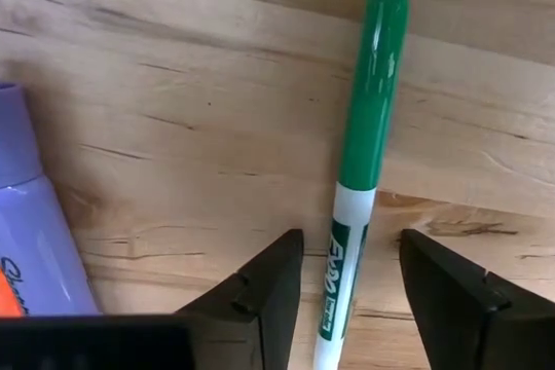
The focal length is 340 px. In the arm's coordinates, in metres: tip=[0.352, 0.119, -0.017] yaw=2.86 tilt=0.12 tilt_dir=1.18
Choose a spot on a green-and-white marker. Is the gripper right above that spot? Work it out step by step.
Green-and-white marker: at (349, 195)
Spot straight below the gripper: (356, 241)
Error right in the picture ≈ -0.004 m
Error up in the picture ≈ 0.023 m
Picture right, in the arm's axes = (cos(yaw), sin(yaw)) = (cos(2.86), sin(2.86)) = (-0.961, 0.278)
Picture up, in the arm's axes = (-sin(yaw), cos(yaw)) = (-0.278, -0.961)
Move = error right · picture right + error up · picture up = -0.004 · (-0.961, 0.278) + 0.023 · (-0.278, -0.961) = (-0.003, -0.023) m
Goal = tip + move = (0.352, 0.119) + (-0.003, -0.023) = (0.349, 0.096) m
Distance to move = √((-0.003)² + (-0.023)²) = 0.023 m
Lined up (within 0.02 m)? 0.023 ≥ 0.02, so no
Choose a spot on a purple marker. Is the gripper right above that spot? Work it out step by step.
Purple marker: at (30, 206)
Spot straight below the gripper: (356, 241)
Error right in the picture ≈ -0.089 m
Error up in the picture ≈ 0.021 m
Picture right, in the arm's axes = (cos(yaw), sin(yaw)) = (cos(2.86), sin(2.86)) = (-0.961, 0.278)
Picture up, in the arm's axes = (-sin(yaw), cos(yaw)) = (-0.278, -0.961)
Move = error right · picture right + error up · picture up = -0.089 · (-0.961, 0.278) + 0.021 · (-0.278, -0.961) = (0.080, -0.045) m
Goal = tip + move = (0.352, 0.119) + (0.080, -0.045) = (0.432, 0.074) m
Distance to move = √(0.080² + (-0.045)²) = 0.092 m
Lined up (within 0.02 m)? 0.092 ≥ 0.02, so no
